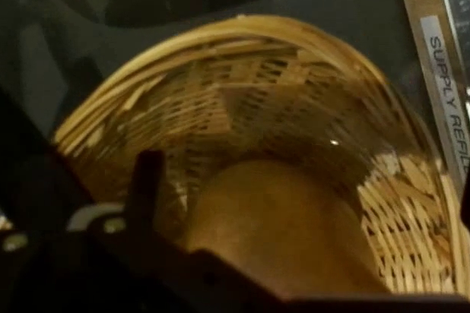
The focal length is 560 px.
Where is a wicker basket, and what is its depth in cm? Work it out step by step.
Location: (253, 86)
Opposite edges: (92, 95), (449, 181)
Apparent span = sqrt((449 - 92)^2 + (181 - 95)^2) = 367 px
True span ≈ 12.0 cm
Depth = focal length * true span / apparent span = 560 * 12.0 / 367 = 18.3 cm
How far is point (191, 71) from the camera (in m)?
0.166
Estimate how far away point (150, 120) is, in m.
0.178
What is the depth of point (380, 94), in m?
0.175
